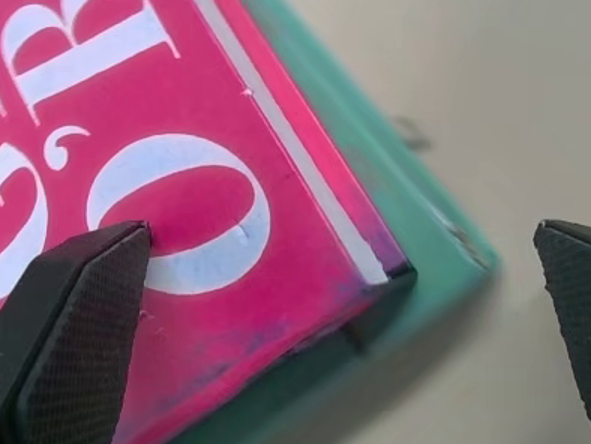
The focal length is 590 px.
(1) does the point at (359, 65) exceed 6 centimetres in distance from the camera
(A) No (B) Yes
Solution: (B)
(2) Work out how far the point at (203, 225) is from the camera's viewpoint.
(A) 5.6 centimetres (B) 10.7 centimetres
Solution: (B)
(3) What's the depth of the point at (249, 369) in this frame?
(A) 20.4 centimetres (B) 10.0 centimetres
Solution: (B)
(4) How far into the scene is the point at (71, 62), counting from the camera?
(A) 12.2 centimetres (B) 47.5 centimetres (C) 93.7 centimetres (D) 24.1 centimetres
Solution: (A)
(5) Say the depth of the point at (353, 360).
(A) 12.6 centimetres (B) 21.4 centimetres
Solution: (A)
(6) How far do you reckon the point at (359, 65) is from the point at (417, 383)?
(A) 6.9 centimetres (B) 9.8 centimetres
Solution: (A)
